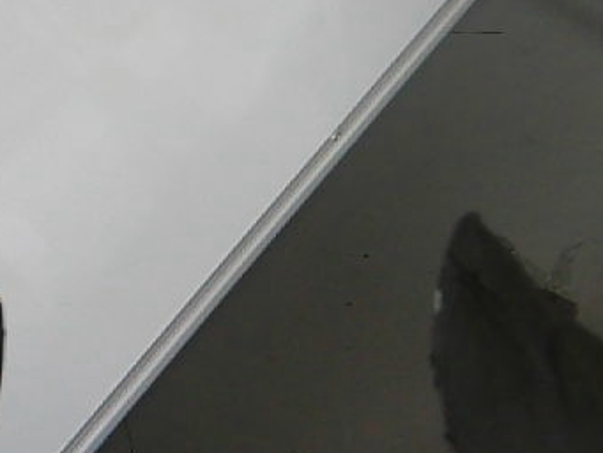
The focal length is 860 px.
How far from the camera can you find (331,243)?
117.9 cm

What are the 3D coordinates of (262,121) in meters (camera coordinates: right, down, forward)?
(-0.021, -0.056, 0.466)

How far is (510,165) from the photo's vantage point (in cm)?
119.6

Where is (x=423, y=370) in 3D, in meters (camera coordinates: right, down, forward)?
(0.148, 0.174, 1.125)

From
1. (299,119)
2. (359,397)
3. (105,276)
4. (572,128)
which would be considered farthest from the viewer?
(572,128)

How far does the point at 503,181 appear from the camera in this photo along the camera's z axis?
1.191m

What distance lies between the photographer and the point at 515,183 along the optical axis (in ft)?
3.904

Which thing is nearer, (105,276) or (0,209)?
(0,209)

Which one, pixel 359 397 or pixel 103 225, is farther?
pixel 359 397

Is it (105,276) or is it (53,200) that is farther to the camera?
(105,276)

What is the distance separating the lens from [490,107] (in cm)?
122.2

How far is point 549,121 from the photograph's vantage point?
1.212m

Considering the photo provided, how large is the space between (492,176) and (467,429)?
1112 mm

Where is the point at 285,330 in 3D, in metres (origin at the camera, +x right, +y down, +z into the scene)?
(-0.022, 0.132, 1.150)

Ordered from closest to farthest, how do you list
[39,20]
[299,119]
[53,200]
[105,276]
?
1. [39,20]
2. [53,200]
3. [105,276]
4. [299,119]

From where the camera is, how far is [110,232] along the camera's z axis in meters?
0.428

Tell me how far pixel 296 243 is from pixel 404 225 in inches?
5.69

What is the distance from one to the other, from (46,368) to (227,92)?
0.541ft

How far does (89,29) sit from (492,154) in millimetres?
896

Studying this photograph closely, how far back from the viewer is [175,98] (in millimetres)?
424

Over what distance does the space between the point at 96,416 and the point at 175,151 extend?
5.72 inches

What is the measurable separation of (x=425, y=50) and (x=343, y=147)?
78 mm

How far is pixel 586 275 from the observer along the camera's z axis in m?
1.148
